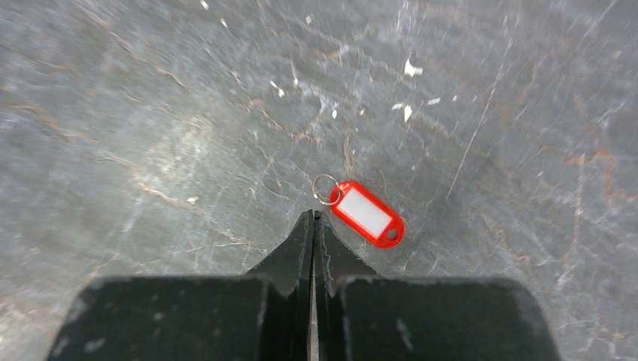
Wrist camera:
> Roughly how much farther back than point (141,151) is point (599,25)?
About 1.2 inches
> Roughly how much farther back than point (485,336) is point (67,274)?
About 5.3 inches
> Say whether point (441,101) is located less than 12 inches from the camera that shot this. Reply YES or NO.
YES
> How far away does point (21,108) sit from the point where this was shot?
About 6.3 inches
